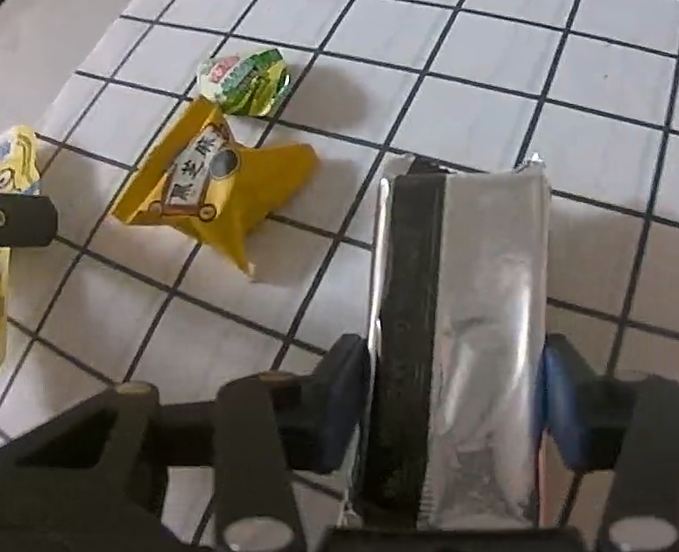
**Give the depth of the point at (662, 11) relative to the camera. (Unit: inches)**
Estimated at 9.2 inches.

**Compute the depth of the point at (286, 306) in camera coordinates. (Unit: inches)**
Roughly 8.4 inches.

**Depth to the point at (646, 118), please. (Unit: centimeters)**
Somewhere near 21.3 centimeters.

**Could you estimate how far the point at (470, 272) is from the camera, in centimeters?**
I'd say 13.8 centimeters.

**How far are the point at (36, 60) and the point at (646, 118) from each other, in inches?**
Roughly 11.9 inches in a straight line.

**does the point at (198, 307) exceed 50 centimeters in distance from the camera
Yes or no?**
No.

